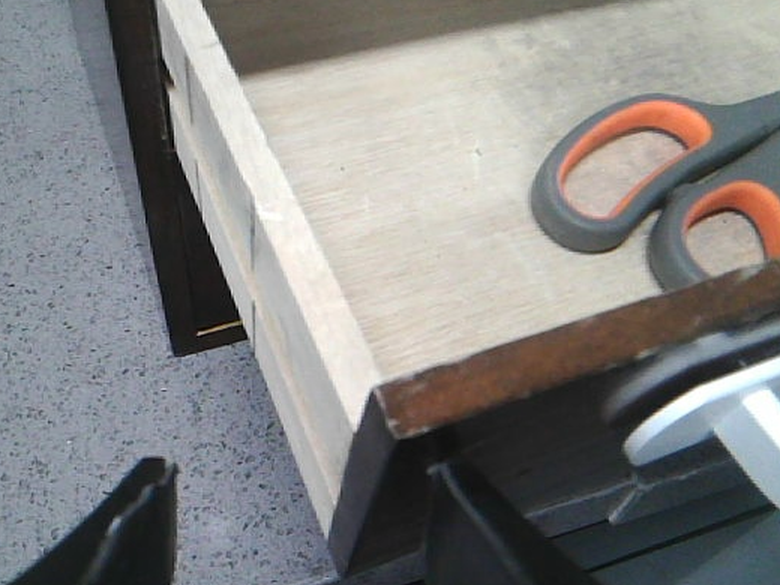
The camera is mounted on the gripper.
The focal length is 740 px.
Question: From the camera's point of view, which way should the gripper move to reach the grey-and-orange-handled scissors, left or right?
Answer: Right

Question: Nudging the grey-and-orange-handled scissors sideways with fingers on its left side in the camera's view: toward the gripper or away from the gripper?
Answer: Away from the gripper

